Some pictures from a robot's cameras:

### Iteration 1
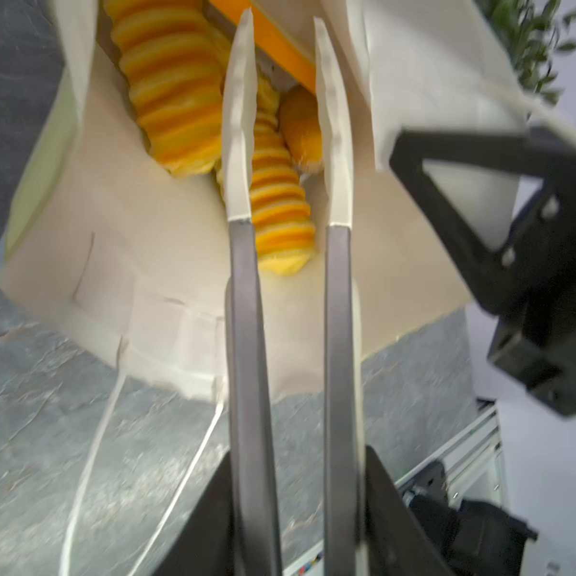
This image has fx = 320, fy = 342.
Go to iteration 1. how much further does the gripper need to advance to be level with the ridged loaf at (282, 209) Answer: It's 0.180 meters.

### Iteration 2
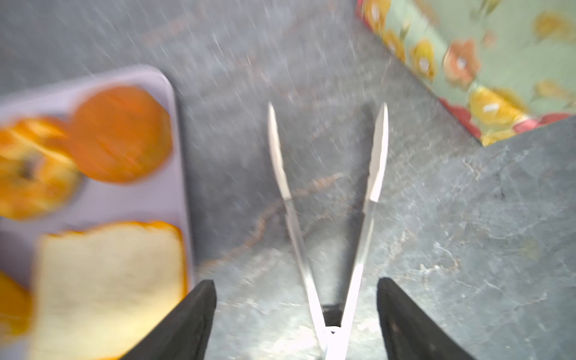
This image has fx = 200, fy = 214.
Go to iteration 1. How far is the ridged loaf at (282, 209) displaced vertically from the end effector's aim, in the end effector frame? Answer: 0.025 meters up.
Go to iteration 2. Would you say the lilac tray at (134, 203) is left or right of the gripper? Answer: Going by the photo, left.
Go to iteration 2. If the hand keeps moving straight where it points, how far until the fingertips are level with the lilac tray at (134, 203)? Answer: The lilac tray at (134, 203): 0.121 meters.
